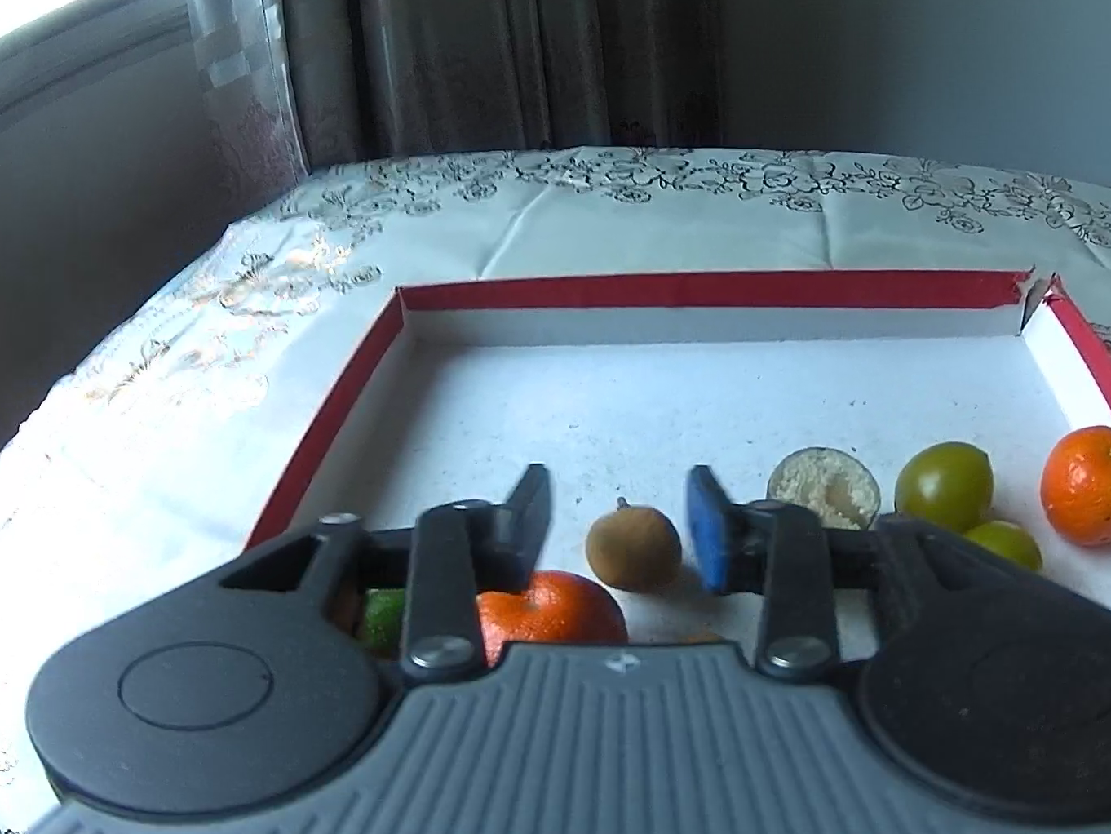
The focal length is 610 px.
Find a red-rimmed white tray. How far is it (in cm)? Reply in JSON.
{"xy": [720, 288], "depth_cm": 26.9}
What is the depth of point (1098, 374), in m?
0.201
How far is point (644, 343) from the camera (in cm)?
28.2
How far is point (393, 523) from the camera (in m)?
0.207
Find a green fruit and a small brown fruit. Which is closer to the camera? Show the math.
Green fruit: at (383, 616), depth ~ 14.4 cm
Small brown fruit: at (633, 543), depth ~ 16.8 cm
Compare the depths: 14.4 < 16.8
Closer: green fruit
